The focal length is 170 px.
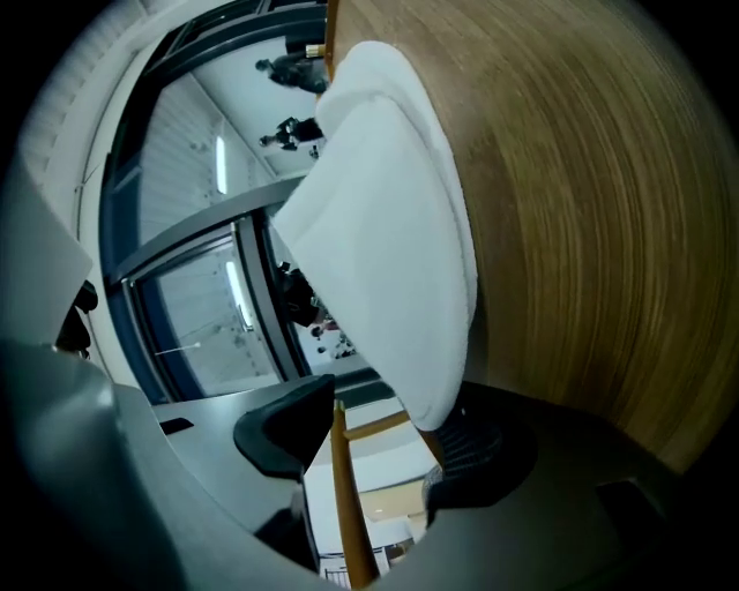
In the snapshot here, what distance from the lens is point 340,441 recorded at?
0.216 m

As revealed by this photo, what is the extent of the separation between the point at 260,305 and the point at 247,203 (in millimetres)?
375

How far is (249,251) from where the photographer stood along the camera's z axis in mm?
556

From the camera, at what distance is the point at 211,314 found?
682 millimetres

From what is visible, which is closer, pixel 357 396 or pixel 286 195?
pixel 286 195

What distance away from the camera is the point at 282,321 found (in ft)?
2.142

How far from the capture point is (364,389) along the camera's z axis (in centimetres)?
78.3

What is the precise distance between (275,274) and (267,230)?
190mm

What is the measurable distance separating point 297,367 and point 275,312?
0.258m

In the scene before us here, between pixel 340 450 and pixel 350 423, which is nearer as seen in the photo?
pixel 340 450

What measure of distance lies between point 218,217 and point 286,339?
540 millimetres

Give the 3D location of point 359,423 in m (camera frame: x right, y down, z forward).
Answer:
(-0.060, 0.519, 0.607)

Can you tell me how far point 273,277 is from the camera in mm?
650

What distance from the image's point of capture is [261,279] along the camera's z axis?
0.583 m

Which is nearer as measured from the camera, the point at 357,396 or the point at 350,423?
the point at 350,423

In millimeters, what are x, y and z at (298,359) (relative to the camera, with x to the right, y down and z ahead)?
(-340, 293, 717)

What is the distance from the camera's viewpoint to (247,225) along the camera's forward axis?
1.767 feet
